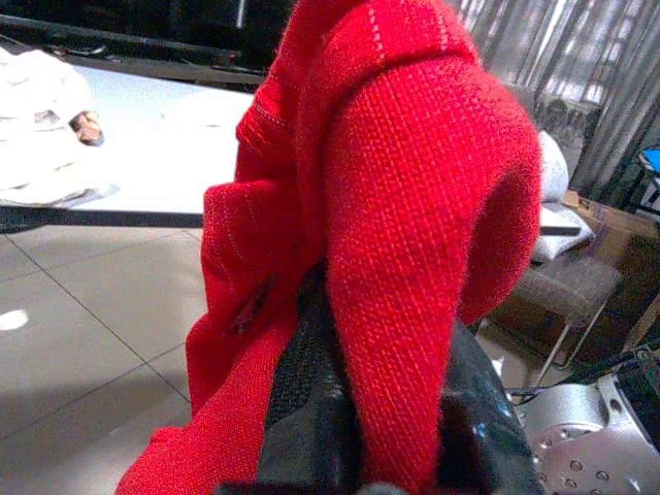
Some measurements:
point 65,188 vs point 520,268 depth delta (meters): 0.26
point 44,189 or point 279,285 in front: point 279,285
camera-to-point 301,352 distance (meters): 0.06
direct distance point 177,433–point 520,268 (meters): 0.10
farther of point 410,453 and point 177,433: point 177,433
